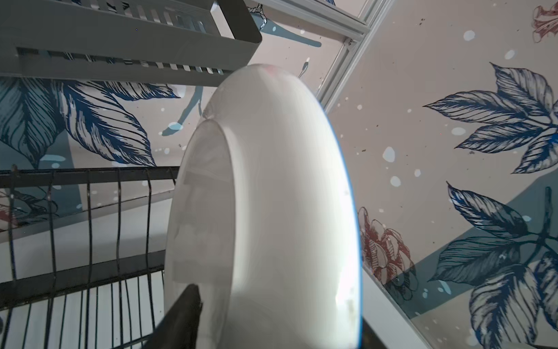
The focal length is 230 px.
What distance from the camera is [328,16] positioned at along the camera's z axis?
418 millimetres

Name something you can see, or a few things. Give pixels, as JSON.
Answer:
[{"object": "watermelon plate", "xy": [270, 209]}, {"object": "rack", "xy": [51, 176]}]

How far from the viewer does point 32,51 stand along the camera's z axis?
0.135m

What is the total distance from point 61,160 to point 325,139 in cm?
45.3

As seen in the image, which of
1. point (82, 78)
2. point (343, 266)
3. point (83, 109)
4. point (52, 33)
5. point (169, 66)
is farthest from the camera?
point (83, 109)

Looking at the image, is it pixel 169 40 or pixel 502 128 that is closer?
pixel 169 40

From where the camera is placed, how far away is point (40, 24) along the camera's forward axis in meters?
0.122

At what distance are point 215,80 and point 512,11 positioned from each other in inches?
19.59

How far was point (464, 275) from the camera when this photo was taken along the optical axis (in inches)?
20.50

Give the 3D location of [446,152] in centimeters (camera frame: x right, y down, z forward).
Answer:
(33.6, -4.3, 49.4)

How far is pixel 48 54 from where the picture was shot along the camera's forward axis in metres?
0.143

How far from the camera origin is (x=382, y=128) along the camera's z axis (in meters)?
0.573

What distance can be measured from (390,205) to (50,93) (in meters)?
0.683

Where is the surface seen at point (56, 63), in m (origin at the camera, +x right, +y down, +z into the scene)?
(-0.160, -0.074, 0.148)

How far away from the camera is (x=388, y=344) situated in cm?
50.4

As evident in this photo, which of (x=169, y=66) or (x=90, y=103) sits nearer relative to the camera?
(x=169, y=66)

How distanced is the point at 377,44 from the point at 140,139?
55.6cm

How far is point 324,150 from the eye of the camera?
0.249 feet
